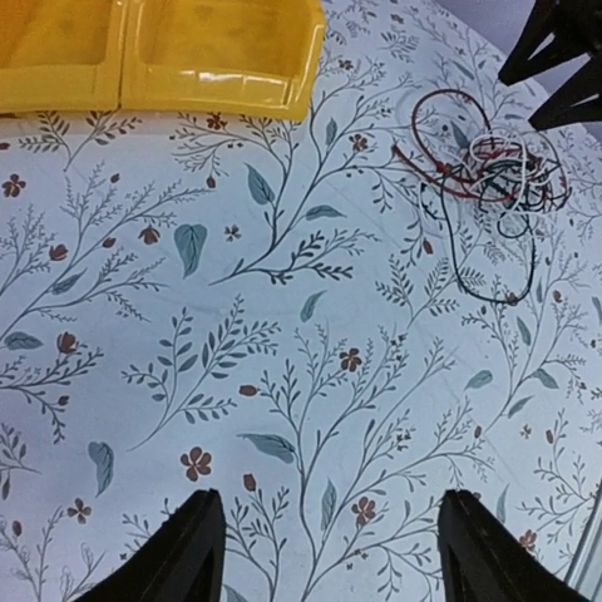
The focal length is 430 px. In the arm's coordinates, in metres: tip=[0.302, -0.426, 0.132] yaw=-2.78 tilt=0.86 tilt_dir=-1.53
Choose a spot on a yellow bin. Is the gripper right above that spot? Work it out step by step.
Yellow bin: at (243, 57)
Where the gripper would land: (248, 477)
Offset right in the image ≈ -0.027 m
Offset up in the image ≈ 0.297 m
Image right, in the arm's axes = (cos(yaw), sin(yaw)) = (cos(-2.78), sin(-2.78)) = (-0.935, -0.354)
Image up, in the arm's axes = (-sin(yaw), cos(yaw)) = (0.354, -0.935)
Move = offset right × image right + offset up × image up = -0.027 × (-0.935, -0.354) + 0.297 × (0.354, -0.935) = (0.130, -0.268) m
Target = tip + move = (0.302, -0.426) + (0.130, -0.268) = (0.432, -0.694) m
Length of the move = √(0.130² + (-0.268)²) = 0.298 m
Lined up (within 0.02 m)? 0.298 ≥ 0.02, so no
